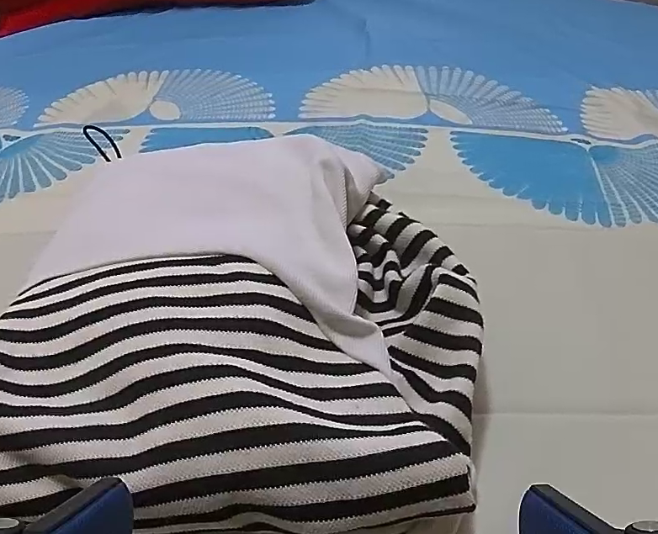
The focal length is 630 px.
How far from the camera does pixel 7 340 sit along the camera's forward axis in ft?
0.879

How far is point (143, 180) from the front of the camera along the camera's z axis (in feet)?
1.227

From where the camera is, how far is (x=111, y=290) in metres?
0.287

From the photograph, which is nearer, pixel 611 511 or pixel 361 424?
pixel 361 424

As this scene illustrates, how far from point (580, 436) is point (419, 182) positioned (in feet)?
0.874

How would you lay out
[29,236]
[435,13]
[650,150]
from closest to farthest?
[29,236]
[650,150]
[435,13]

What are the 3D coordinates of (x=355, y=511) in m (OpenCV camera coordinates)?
(0.010, 0.087, 0.213)

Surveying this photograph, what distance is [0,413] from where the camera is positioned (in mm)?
233

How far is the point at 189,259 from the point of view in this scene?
0.978ft

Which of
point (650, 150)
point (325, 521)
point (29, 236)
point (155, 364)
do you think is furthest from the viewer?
point (650, 150)

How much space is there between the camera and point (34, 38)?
913 mm

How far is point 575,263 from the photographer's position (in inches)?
17.30

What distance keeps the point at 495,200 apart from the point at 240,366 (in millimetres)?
323

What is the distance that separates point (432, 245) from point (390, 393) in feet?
0.354

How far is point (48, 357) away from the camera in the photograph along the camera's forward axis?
0.257m

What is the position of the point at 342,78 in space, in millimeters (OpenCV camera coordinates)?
(15, -215, 696)

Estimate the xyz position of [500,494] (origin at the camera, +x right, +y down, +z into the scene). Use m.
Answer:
(0.086, 0.112, 0.292)

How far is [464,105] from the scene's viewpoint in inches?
25.30

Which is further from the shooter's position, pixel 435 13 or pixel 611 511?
pixel 435 13

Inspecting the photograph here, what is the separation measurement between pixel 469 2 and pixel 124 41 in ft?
1.801

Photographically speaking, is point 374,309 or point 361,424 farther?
point 374,309

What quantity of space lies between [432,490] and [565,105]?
22.12 inches

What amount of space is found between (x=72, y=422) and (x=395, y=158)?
0.395 metres
